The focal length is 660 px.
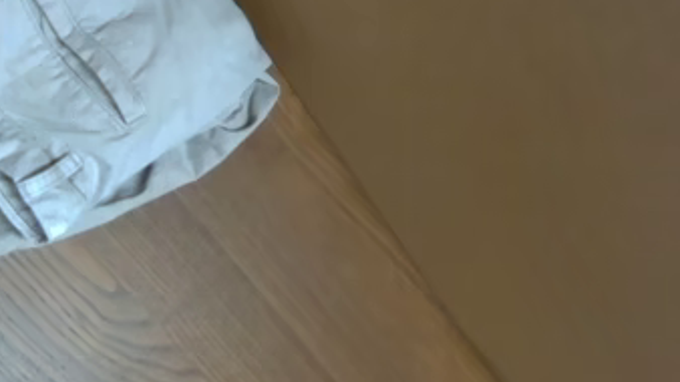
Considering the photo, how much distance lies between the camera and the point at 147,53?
451mm

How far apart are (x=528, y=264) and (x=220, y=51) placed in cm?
33.8

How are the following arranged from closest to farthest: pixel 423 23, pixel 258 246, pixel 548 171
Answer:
pixel 423 23, pixel 548 171, pixel 258 246

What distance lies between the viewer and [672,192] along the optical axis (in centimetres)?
48.0

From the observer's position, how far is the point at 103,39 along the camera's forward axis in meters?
0.435

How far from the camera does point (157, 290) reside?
1.654ft

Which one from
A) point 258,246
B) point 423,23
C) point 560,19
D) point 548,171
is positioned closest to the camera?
point 560,19

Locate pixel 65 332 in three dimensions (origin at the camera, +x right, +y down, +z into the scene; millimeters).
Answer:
(-198, 102, 448)

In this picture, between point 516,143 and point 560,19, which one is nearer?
point 560,19

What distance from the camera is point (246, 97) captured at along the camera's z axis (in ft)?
1.741

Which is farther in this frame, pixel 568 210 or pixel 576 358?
pixel 576 358

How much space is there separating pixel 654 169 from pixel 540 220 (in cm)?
11.4

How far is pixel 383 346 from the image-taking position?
0.673m

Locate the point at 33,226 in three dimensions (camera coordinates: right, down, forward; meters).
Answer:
(-0.198, 0.023, 0.402)

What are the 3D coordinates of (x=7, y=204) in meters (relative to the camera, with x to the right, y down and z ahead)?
(-0.212, 0.008, 0.393)

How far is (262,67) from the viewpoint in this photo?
54.2cm

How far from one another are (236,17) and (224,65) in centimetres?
4.4

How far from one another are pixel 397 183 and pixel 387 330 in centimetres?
15.7

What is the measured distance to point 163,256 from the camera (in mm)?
511

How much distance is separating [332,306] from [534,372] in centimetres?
26.7

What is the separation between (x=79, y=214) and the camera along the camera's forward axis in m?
0.422

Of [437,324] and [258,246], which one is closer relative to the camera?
[258,246]

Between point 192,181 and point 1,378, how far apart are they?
20.8 cm
